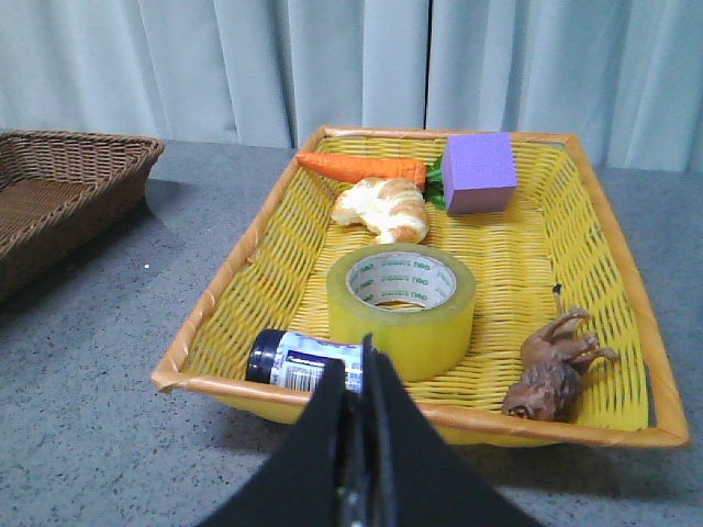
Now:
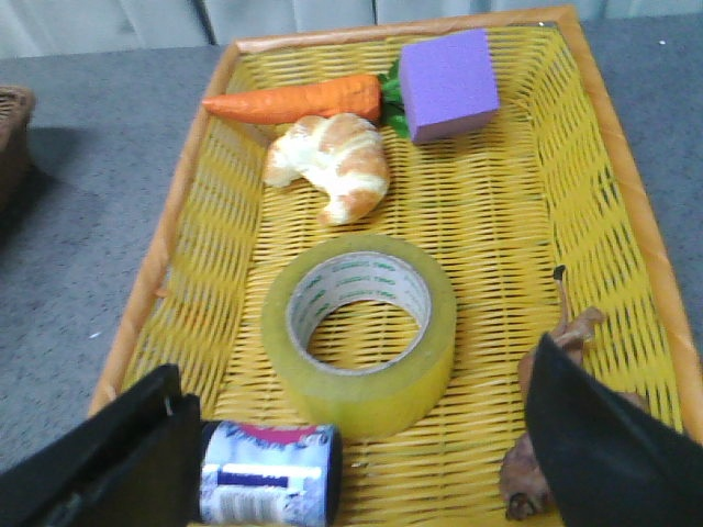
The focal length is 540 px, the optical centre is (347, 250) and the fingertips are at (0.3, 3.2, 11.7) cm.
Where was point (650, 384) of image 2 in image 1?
[621, 346]
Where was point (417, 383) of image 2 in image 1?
[443, 325]
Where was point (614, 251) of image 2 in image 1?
[599, 274]
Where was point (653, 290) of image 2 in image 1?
[625, 289]
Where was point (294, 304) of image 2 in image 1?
[352, 275]
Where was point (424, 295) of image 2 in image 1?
[451, 281]
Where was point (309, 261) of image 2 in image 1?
[365, 253]
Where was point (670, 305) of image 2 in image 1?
[637, 294]
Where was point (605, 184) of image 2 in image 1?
[594, 233]
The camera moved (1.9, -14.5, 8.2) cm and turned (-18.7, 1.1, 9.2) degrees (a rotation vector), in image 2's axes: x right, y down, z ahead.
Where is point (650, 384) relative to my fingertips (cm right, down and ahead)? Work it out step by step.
Same point in image 1: (621, 346)
Lens distortion: small
Without the rotation = (621, 346) rotated by (18.7, -1.1, -9.2) degrees = (608, 124)
Disparity in y = 124 - 384 = -260 px
Pixels from centre = 124 - 250 = -126 px
Depth = (focal length * move down - pixels from centre * move ahead) / disparity = (540 * (-14.5) - (-126) * 8.2) / (-260) = (-7830 - (-1033.2)) / (-260) = -6796.8 / (-260) = 26.1 cm
Right of the camera: about 14.4 cm
Down from the camera: about 6.4 cm
From the fingertips = (right, down, depth) - fingertips = (14.4, 6.4, 26.1) - (0.3, 3.2, 11.7) = (14.1, 3.2, 14.4) cm
If I closed now, would that point be between the fingertips? no
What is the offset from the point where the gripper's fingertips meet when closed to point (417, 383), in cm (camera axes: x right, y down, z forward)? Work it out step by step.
Same point in image 1: (443, 325)
Lens distortion: small
Without the rotation = (443, 325) rotated by (18.7, -1.1, -9.2) degrees = (430, 132)
Disparity in y = 132 - 383 = -251 px
Pixels from centre = 132 - 250 = -118 px
Depth = (focal length * move down - pixels from centre * move ahead) / disparity = (540 * (-14.5) - (-118) * 8.2) / (-251) = (-7830 - (-967.6)) / (-251) = -6862.4 / (-251) = 27.3 cm
Right of the camera = (x - centre x) * depth / focal length = (417 - 347) * 27.3 / 540 = 3.5 cm
Down from the camera = (y - centre y) * depth / focal length = (383 - 250) * 27.3 / 540 = 6.7 cm
From the fingertips = (right, down, depth) - fingertips = (3.5, 6.7, 27.3) - (0.3, 3.2, 11.7) = (3.2, 3.5, 15.6) cm
If I closed now, would that point be between the fingertips? no
